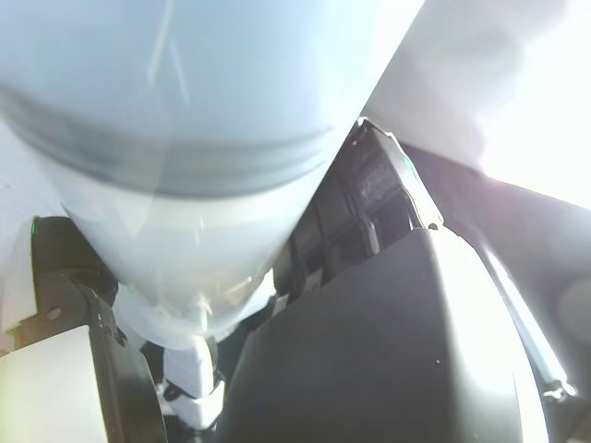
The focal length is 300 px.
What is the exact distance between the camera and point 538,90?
12.08 inches

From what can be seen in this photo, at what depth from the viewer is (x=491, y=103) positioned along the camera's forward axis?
1.092ft

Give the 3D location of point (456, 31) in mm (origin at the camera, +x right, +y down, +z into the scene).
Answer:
(141, -205, 303)

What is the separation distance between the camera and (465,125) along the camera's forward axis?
0.360 m

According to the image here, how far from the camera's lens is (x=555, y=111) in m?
0.311

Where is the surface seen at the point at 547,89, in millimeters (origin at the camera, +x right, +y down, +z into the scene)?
(234, -148, 303)

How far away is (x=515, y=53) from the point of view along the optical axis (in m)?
0.294

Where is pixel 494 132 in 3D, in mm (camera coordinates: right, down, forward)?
(206, -120, 351)

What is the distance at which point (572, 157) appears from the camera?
1.081 ft

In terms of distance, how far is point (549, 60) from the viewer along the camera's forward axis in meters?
0.287

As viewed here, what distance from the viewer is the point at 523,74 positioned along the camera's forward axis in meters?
0.303

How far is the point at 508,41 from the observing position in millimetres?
291
